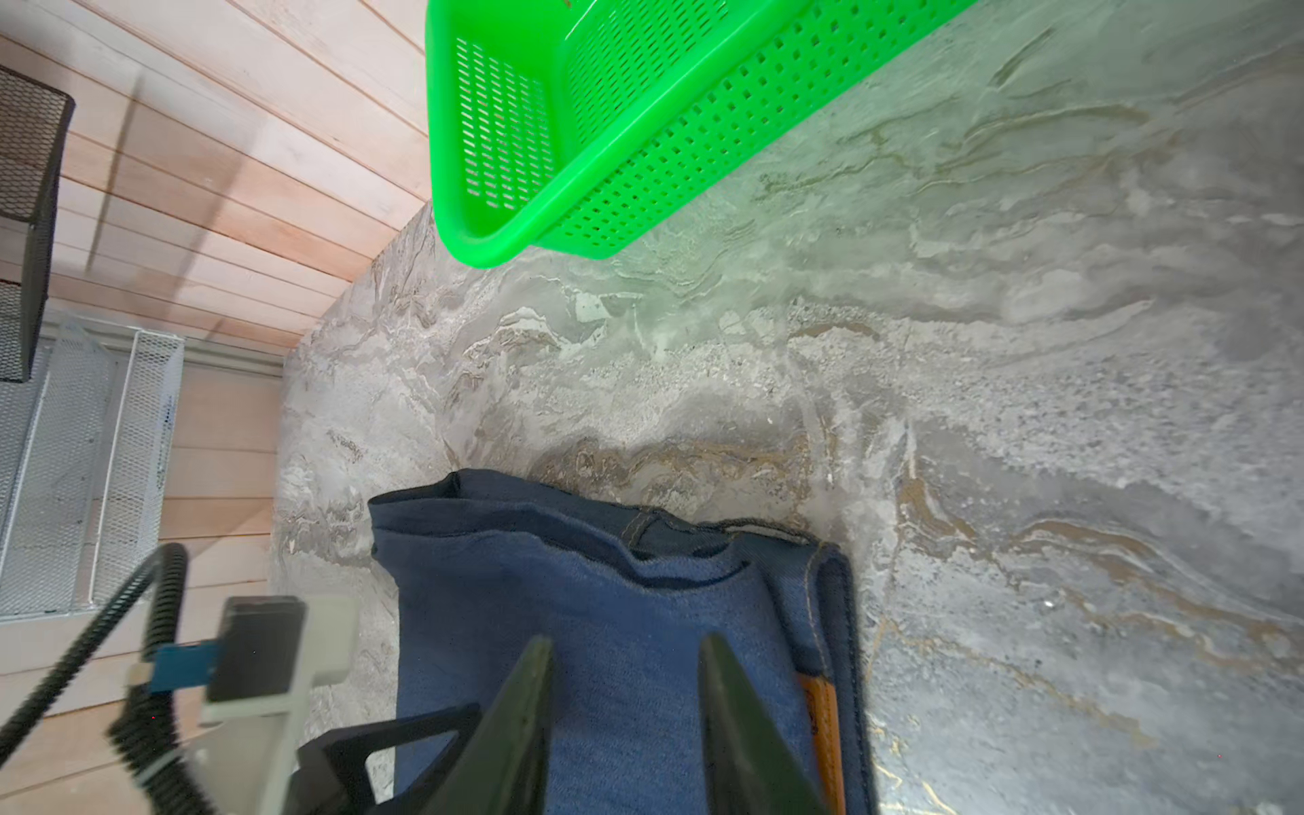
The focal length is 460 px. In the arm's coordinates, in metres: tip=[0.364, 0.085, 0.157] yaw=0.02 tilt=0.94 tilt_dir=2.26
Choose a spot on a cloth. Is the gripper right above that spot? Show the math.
Cloth: at (509, 558)
Where the gripper would land: (803, 586)
Offset right in the picture: about -0.165 m
Offset up in the picture: about 0.001 m
Picture right, in the arm's axes = (cos(yaw), sin(yaw)) = (cos(0.02), sin(0.02)) = (1.000, 0.020)
Picture up, in the arm's axes = (-sin(yaw), cos(yaw)) = (-0.020, 1.000)
Move = offset right * picture right + offset up * picture up = -0.165 * (1.000, 0.020) + 0.001 * (-0.020, 1.000) = (-0.165, -0.002) m
Target = tip + move = (0.364, 0.085) + (-0.165, -0.002) = (0.199, 0.083) m
Distance to move = sqrt((-0.165)^2 + (-0.002)^2) = 0.165 m
Lined up (within 0.02 m)? 0.165 >= 0.02, so no
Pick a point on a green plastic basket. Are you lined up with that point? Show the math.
Green plastic basket: at (600, 106)
Where the gripper would land: (803, 586)
Offset right in the picture: about -0.125 m
Offset up in the picture: about 0.296 m
Picture right, in the arm's axes = (cos(yaw), sin(yaw)) = (cos(0.02), sin(0.02)) = (1.000, 0.020)
Picture up, in the arm's axes = (-sin(yaw), cos(yaw)) = (-0.020, 1.000)
Move = offset right * picture right + offset up * picture up = -0.125 * (1.000, 0.020) + 0.296 * (-0.020, 1.000) = (-0.131, 0.293) m
Target = tip + move = (0.364, 0.085) + (-0.131, 0.293) = (0.233, 0.378) m
Distance to move = sqrt((-0.131)^2 + 0.293^2) = 0.321 m
Lined up (within 0.02 m)? 0.321 >= 0.02, so no
